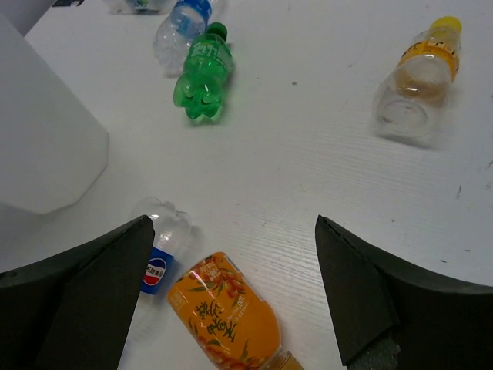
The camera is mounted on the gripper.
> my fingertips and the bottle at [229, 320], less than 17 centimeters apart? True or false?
True.
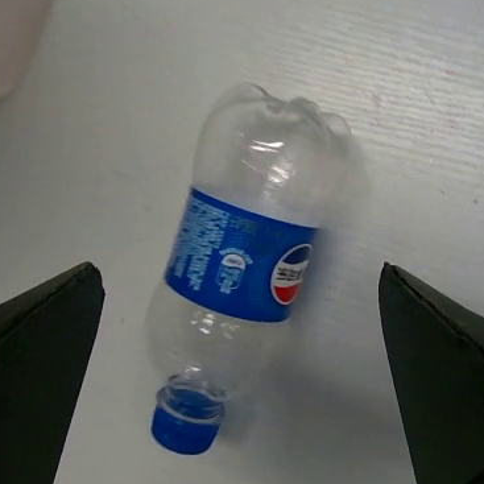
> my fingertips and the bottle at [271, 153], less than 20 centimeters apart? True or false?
True.
